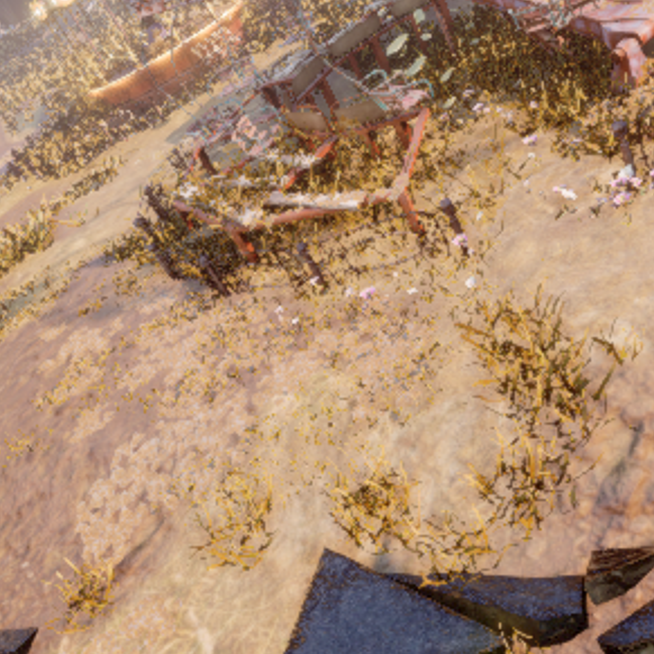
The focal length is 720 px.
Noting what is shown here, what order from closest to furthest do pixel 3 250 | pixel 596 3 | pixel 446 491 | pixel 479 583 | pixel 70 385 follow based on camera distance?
1. pixel 479 583
2. pixel 446 491
3. pixel 596 3
4. pixel 70 385
5. pixel 3 250

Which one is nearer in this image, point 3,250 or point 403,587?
point 403,587

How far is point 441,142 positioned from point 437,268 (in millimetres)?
3655

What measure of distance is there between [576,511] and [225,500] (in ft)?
11.9

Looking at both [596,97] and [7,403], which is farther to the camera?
[7,403]

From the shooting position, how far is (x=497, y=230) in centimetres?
873

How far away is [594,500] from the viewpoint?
5.44 meters

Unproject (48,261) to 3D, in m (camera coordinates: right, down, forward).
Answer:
(-6.87, -1.58, 17.88)

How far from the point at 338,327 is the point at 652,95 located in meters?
5.18

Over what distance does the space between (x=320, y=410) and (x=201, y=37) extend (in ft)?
82.7

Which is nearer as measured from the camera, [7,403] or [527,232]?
[527,232]

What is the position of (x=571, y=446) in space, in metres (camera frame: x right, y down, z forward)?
(1.97, 0.96, 5.73)

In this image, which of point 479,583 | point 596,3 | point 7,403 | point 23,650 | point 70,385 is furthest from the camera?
point 7,403

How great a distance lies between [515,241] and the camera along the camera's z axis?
8321 millimetres

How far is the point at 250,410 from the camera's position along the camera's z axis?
8185mm

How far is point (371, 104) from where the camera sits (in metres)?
11.6

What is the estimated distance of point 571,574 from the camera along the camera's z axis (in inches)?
202

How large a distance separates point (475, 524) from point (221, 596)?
2.49 m

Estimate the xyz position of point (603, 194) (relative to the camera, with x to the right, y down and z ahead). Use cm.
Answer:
(316, -150, 824)

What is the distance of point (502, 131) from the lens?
36.0 ft

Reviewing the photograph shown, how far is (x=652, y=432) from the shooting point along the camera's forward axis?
5.47m

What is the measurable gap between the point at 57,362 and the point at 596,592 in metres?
9.74

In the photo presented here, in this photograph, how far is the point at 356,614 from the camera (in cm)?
534
